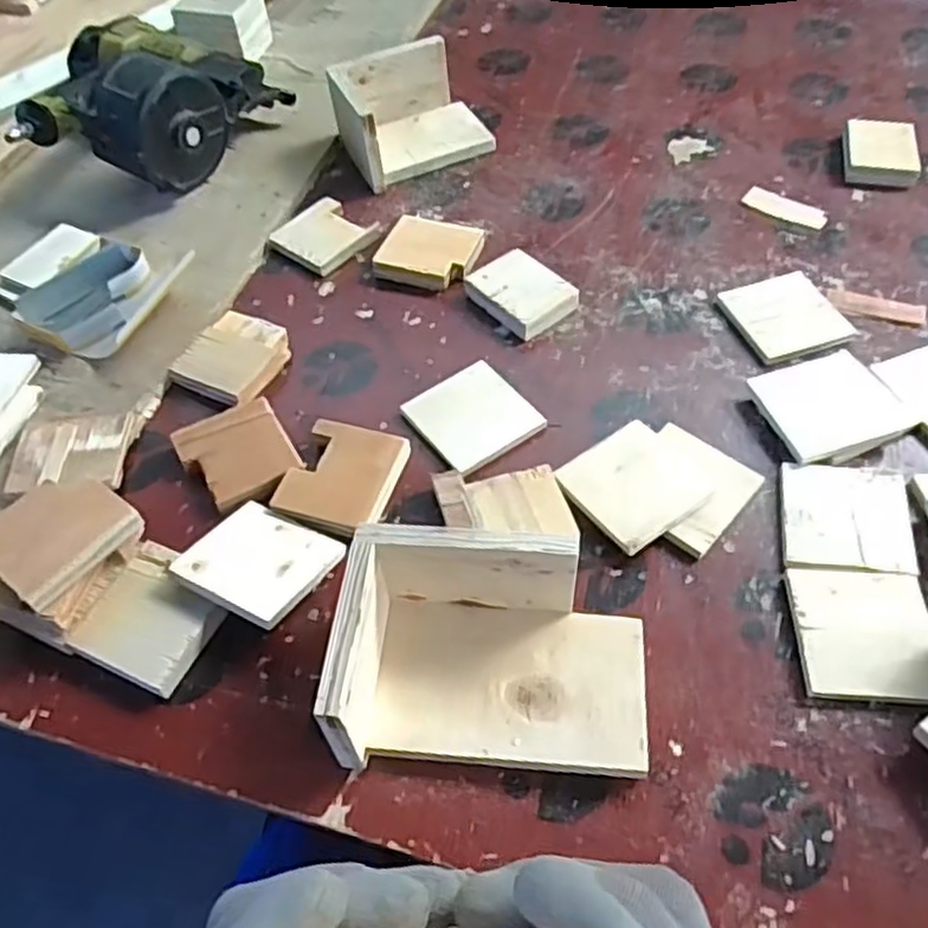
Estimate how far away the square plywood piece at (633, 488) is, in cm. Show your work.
Edge pixels: (590, 520), (681, 450)
Actual size ≈ 8.8 cm
Apparent size = √((681 - 590)² + (520 - 450)²) = 115 px
Focal length ≈ 780 px
Depth = focal length · actual size / apparent size = 780 · 8.8 / 115 = 59.7 cm
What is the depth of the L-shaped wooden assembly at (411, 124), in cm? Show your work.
Edge pixels: (348, 155), (471, 109)
Actual size ≈ 15.0 cm
Apparent size = √((471 - 348)² + (155 - 109)²) = 131 px
Depth = focal length · actual size / apparent size = 780 · 15.0 / 131 = 89.3 cm
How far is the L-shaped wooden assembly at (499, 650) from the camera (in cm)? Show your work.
Edge pixels: (322, 665), (646, 665)
Actual size ≈ 20.6 cm
Apparent size = 646 - 322 = 324 px
Depth = focal length · actual size / apparent size = 780 · 20.6 / 324 = 49.6 cm
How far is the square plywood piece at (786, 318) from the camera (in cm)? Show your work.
Edge pixels: (717, 295), (856, 334)
Actual size ≈ 13.4 cm
Apparent size = √((856 - 717)² + (334 - 295)²) = 144 px
Depth = focal length · actual size / apparent size = 780 · 13.4 / 144 = 72.6 cm
